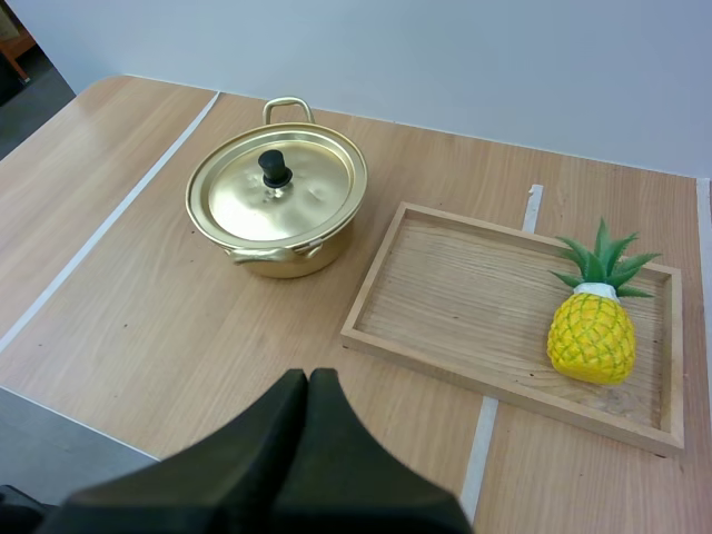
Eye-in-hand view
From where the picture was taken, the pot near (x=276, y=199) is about 0.383 m away.
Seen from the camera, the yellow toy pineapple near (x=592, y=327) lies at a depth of 0.305 m.
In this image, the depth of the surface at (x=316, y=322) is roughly 0.397 m.
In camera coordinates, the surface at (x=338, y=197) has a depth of 0.387 m.
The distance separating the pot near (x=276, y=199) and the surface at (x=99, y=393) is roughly 0.229 m.
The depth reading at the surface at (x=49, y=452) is 1.049 m.
